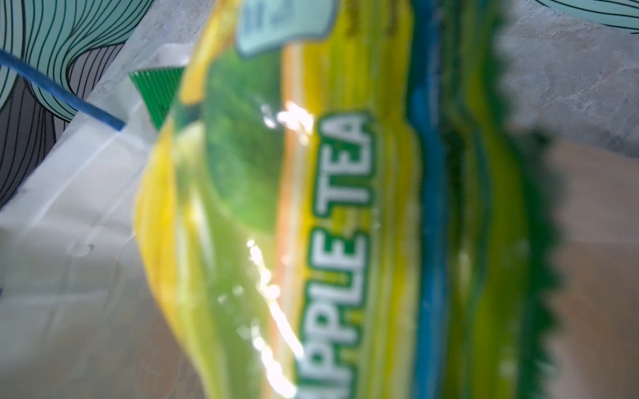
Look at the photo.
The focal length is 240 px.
### Please identify which of the point at (x=203, y=5) and the point at (x=591, y=51) is nearest the camera. Answer in a sentence.
The point at (x=591, y=51) is closer to the camera.

### Report the depth value at the point at (x=80, y=36). Use centimetres. Tell me briefly.
About 44.9 centimeters.

### Depth to the point at (x=360, y=371), please. Use centimetres. Tell me briefly.
Roughly 6.9 centimeters.

### How far away from the viewer does the point at (x=91, y=17) sit (centimetres)? Tell me briefly.
44.9 centimeters from the camera.

### What's the z-distance of the point at (x=575, y=21) from the camera (centimetres)? Answer in a sentence.
That's 32.4 centimeters.

### Say the depth of the point at (x=91, y=45). Use centimetres. Answer in a sentence.
I'd say 46.8 centimeters.

